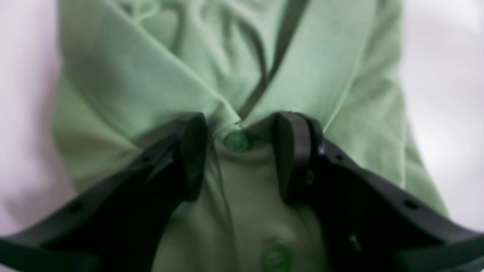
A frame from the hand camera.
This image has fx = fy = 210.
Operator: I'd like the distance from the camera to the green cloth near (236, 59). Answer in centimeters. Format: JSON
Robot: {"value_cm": 11.6}
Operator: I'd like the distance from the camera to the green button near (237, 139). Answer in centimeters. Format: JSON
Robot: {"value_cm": 11.1}
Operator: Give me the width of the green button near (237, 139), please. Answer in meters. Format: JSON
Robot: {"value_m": 0.013}
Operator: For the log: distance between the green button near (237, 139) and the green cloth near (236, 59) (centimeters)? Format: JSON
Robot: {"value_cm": 4.5}
